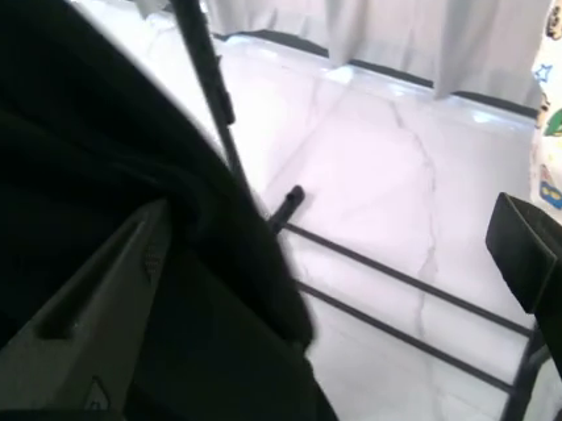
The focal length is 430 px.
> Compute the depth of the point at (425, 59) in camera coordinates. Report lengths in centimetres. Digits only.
142.8
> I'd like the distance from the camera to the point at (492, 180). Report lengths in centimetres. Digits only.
122.4
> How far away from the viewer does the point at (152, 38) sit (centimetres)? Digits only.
188.4
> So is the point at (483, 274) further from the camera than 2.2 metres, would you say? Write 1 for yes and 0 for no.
0
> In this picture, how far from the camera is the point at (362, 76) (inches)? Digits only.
61.3
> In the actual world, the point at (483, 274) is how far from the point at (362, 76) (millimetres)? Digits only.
846
